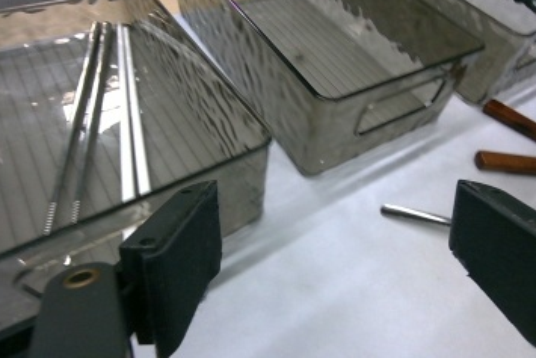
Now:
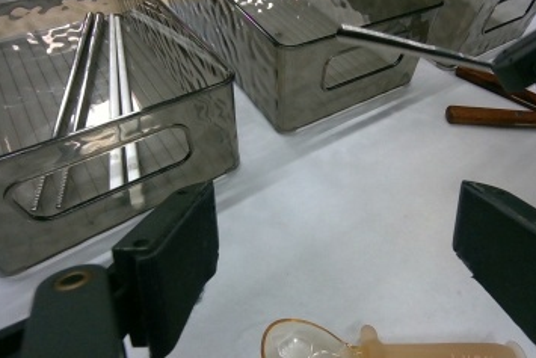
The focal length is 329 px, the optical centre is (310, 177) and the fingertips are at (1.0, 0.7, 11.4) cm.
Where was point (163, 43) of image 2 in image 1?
[180, 67]
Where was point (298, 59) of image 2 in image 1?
[336, 110]
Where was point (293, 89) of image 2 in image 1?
[326, 138]
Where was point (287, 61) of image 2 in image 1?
[325, 112]
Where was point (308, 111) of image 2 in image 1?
[336, 154]
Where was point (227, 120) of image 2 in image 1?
[258, 178]
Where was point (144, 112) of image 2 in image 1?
[174, 184]
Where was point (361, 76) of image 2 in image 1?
[395, 118]
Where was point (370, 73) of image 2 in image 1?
[404, 115]
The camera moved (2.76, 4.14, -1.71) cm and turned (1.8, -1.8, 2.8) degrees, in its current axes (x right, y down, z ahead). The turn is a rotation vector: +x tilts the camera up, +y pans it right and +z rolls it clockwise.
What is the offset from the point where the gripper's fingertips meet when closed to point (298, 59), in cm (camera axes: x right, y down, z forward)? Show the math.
In image 1: (336, 110)
Lens distortion: small
Without the rotation = (336, 110) rotated by (-1.8, 1.8, -2.8) degrees = (343, 119)
Parallax in y = 119 - 59 = 60 px
Pixels from centre = 119 - 177 = -58 px
Depth = (focal length · move down - pixels from centre · move ahead) / parallax = (329 · 4.14 - (-58) · (-1.71)) / 60 = (1362.06 - 99.18) / 60 = 1262.88 / 60 = 21.0 cm
Right of the camera = (x - centre x) · depth / focal length = (298 - 310) · 21.0 / 329 = -0.8 cm
Down from the camera = (y - centre y) · depth / focal length = (59 - 177) · 21.0 / 329 = -7.5 cm
From the fingertips = (right, down, depth) - fingertips = (-0.8, -7.5, 21.0) - (1.0, 0.7, 11.4) = (-1.8, -8.2, 9.6) cm
Would the fingertips close on that exact spot? no
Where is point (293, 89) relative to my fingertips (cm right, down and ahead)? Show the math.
In image 1: (326, 138)
Lens distortion: small
Without the rotation = (326, 138) rotated by (-1.8, 1.8, -2.8) degrees = (335, 147)
Parallax in y = 147 - 89 = 58 px
Pixels from centre = 147 - 177 = -30 px
Depth = (focal length · move down - pixels from centre · move ahead) / parallax = (329 · 4.14 - (-30) · (-1.71)) / 58 = (1362.06 - 51.3) / 58 = 1310.76 / 58 = 22.6 cm
Right of the camera = (x - centre x) · depth / focal length = (293 - 310) · 22.6 / 329 = -1.2 cm
Down from the camera = (y - centre y) · depth / focal length = (89 - 177) · 22.6 / 329 = -6.0 cm
From the fingertips = (right, down, depth) - fingertips = (-1.2, -6.0, 22.6) - (1.0, 0.7, 11.4) = (-2.2, -6.7, 11.2) cm
Would the fingertips close on that exact spot? no
